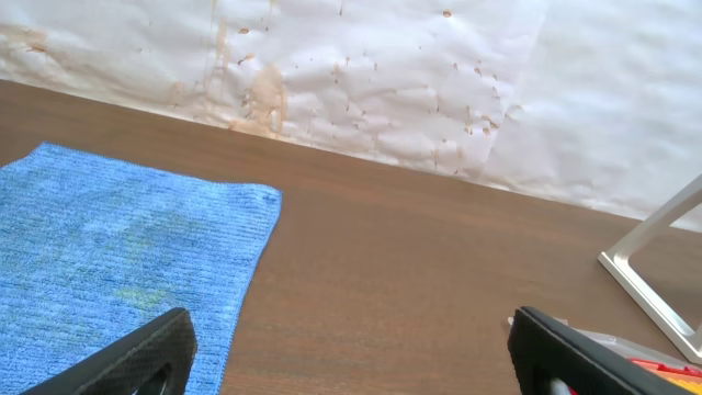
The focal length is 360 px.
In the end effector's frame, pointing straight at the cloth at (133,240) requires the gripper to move down.
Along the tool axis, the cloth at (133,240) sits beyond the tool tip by 19 centimetres.
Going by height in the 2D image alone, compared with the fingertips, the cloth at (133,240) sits higher.
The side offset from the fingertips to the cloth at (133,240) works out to 21 centimetres left.
